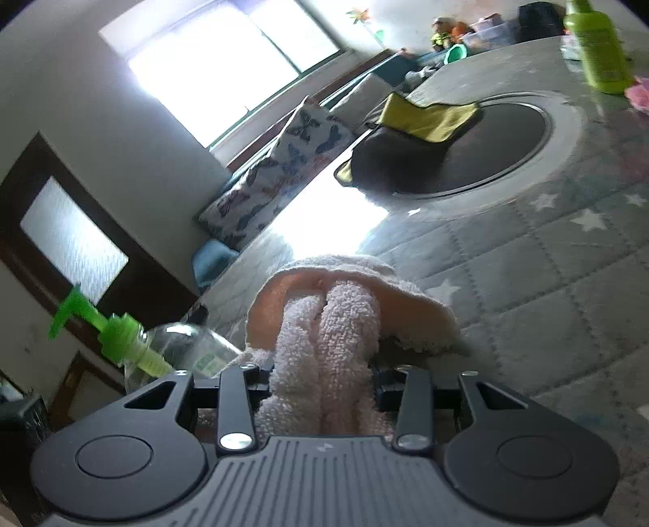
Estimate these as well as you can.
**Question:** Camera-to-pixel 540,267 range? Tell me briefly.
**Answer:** Around 14.7 cm.

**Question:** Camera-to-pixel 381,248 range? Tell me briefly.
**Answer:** Around 27.0 cm.

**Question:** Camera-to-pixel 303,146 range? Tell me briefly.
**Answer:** Around 179.1 cm.

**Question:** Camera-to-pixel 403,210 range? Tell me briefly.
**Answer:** Around 29.3 cm.

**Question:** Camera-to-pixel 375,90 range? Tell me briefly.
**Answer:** Around 188.6 cm.

